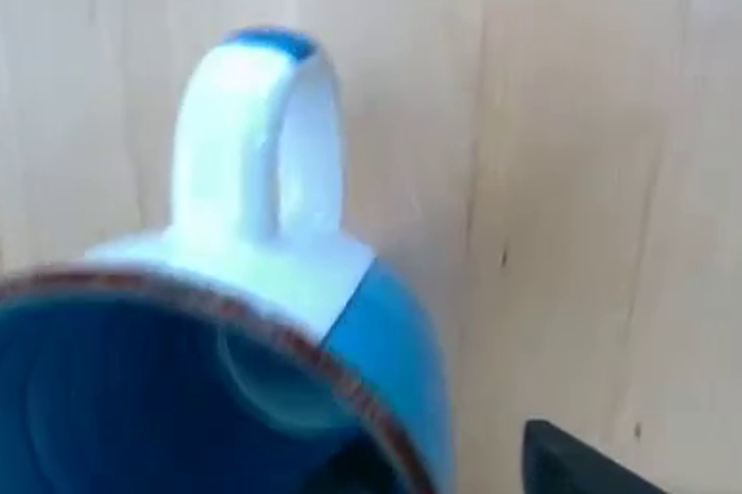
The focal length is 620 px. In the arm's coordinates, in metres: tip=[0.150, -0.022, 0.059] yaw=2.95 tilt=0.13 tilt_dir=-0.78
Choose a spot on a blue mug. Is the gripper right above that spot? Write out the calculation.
Blue mug: at (120, 398)
Spot straight below the gripper: (455, 444)
Gap right in the image: about -0.067 m
Gap up in the image: about 0.002 m
Image right, in the arm's axes = (cos(yaw), sin(yaw)) = (cos(2.95), sin(2.95)) = (-0.982, 0.190)
Image up, in the arm's axes = (-sin(yaw), cos(yaw)) = (-0.190, -0.982)
Move = gap right * image right + gap up * image up = -0.067 * (-0.982, 0.190) + 0.002 * (-0.190, -0.982) = (0.065, -0.015) m
Goal = tip + move = (0.150, -0.022) + (0.065, -0.015) = (0.215, -0.037) m
Distance to move = sqrt(0.065^2 + (-0.015)^2) = 0.067 m
Lined up (within 0.02 m)? 0.067 >= 0.02, so no
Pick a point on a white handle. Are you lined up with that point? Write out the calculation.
White handle: at (258, 175)
Spot straight below the gripper: (455, 444)
Gap right in the image: about -0.028 m
Gap up in the image: about 0.045 m
Image right, in the arm's axes = (cos(yaw), sin(yaw)) = (cos(2.95), sin(2.95)) = (-0.982, 0.190)
Image up, in the arm's axes = (-sin(yaw), cos(yaw)) = (-0.190, -0.982)
Move = gap right * image right + gap up * image up = -0.028 * (-0.982, 0.190) + 0.045 * (-0.190, -0.982) = (0.019, -0.050) m
Goal = tip + move = (0.150, -0.022) + (0.019, -0.050) = (0.169, -0.072) m
Distance to move = sqrt(0.019^2 + (-0.050)^2) = 0.053 m
Lined up (within 0.02 m)? 0.053 >= 0.02, so no
